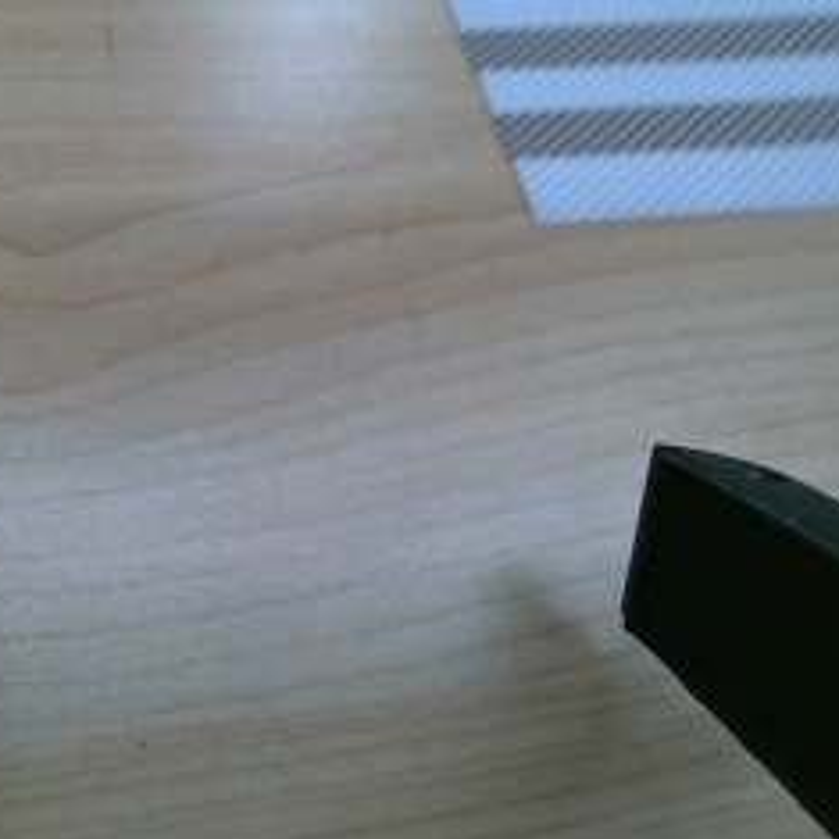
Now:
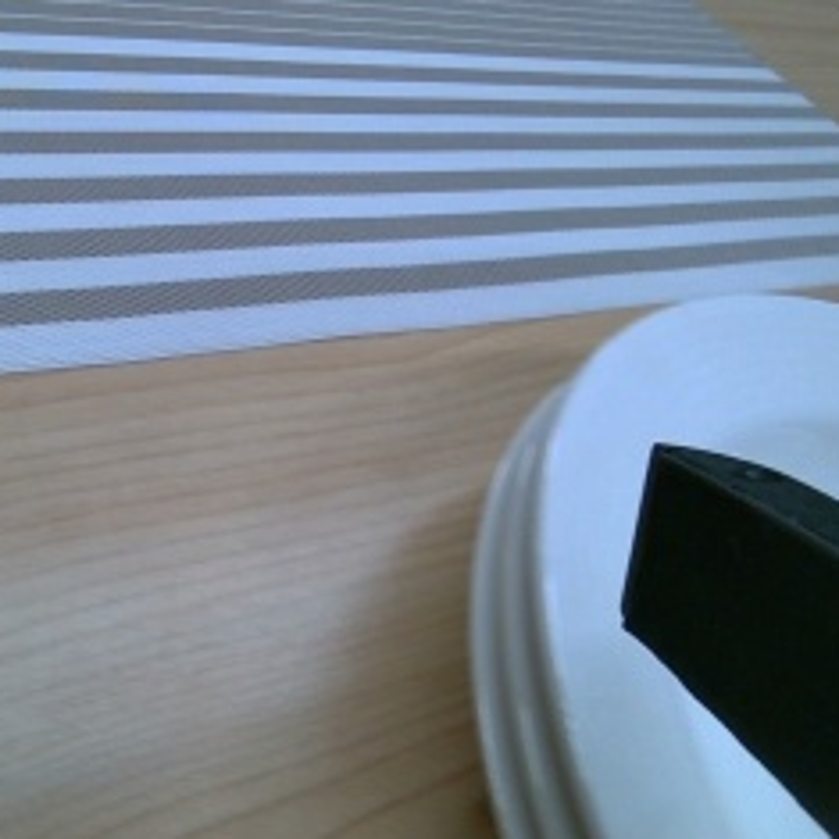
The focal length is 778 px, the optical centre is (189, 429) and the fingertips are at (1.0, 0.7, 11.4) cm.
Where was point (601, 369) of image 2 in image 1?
out of view
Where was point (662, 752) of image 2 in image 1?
out of view
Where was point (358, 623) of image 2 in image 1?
out of view
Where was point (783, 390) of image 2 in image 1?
out of view
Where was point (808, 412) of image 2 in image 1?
out of view
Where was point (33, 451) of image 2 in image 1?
[704, 328]
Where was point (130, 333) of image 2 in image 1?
[808, 168]
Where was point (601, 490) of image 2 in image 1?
out of view
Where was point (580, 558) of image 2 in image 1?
out of view
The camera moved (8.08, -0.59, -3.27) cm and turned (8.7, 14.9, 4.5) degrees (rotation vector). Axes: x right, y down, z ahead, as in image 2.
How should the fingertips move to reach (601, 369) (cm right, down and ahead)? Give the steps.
Match in image 1: out of view, so can't triangulate
Estimated depth: about 14.8 cm
Right of the camera = (x - centre x) * depth / focal length = (601 - 189) * 14.8 / 778 = 7.8 cm
Down from the camera = (y - centre y) * depth / focal length = (369 - 429) * 14.8 / 778 = -1.1 cm
Offset = (right, down, depth) - fingertips = (7.8, -1.1, 14.8) - (1.0, 0.7, 11.4) = (6.8, -1.8, 3.4) cm
Between the fingers? no
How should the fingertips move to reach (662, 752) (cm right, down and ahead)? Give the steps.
Match in image 1: out of view, so can't triangulate
Estimated depth: about 11.0 cm
Right of the camera = (x - centre x) * depth / focal length = (662 - 189) * 11.0 / 778 = 6.7 cm
Down from the camera = (y - centre y) * depth / focal length = (752 - 429) * 11.0 / 778 = 4.6 cm
Offset = (right, down, depth) - fingertips = (6.7, 4.6, 11.0) - (1.0, 0.7, 11.4) = (5.7, 3.9, -0.4) cm
Between the fingers? no
